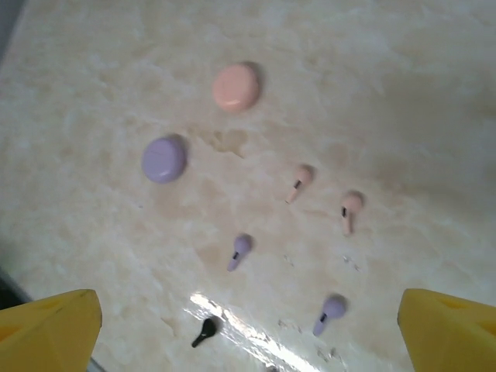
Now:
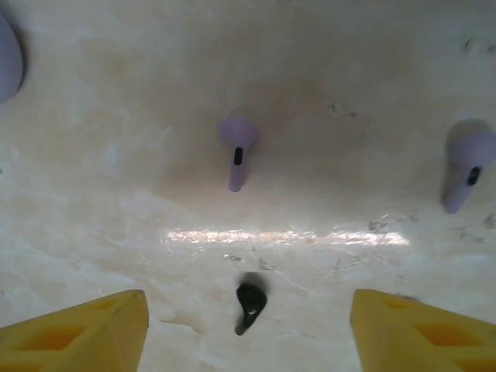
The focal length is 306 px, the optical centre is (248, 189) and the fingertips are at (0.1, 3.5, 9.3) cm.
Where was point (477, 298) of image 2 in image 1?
out of view
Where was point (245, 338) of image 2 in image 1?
[194, 352]
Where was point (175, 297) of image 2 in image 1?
[175, 309]
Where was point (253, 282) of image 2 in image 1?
[214, 321]
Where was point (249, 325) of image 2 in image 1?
[199, 342]
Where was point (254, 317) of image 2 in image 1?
[203, 338]
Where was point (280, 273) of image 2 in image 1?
[228, 323]
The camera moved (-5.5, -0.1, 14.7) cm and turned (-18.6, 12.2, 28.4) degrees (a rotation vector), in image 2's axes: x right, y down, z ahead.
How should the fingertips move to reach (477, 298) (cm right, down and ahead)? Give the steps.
In image 1: out of view, so can't triangulate
Depth ≈ 13.7 cm
Right of the camera ≈ 10.4 cm
Down from the camera ≈ 5.0 cm
Offset = (right, down, depth) - fingertips = (10.4, 5.0, 13.7) - (0.1, 3.5, 9.3) = (10.3, 1.5, 4.4) cm
Would the fingertips close on that exact spot? no
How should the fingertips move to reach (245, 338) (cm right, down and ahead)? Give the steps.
In image 1: (194, 352)
Lens distortion: small
Corrected for the turn = (194, 352) rotated by (18.6, -12.2, -28.4) degrees = (192, 267)
Parallax in y = 267 - 338 = -71 px
Pixels from centre = 267 - 189 = 78 px
Depth = (focal length · move down - pixels from centre · move ahead) / parallax = (306 · (-0.1) - 78 · 14.7) / (-71) = (-30.6 - 1146.6) / (-71) = -1177.2 / (-71) = 16.6 cm
Right of the camera = (x - centre x) · depth / focal length = (245 - 248) · 16.6 / 306 = -0.2 cm
Down from the camera = (y - centre y) · depth / focal length = (338 - 189) · 16.6 / 306 = 8.1 cm
Offset = (right, down, depth) - fingertips = (-0.2, 8.1, 16.6) - (0.1, 3.5, 9.3) = (-0.3, 4.6, 7.3) cm
Would the fingertips close on that exact spot? no
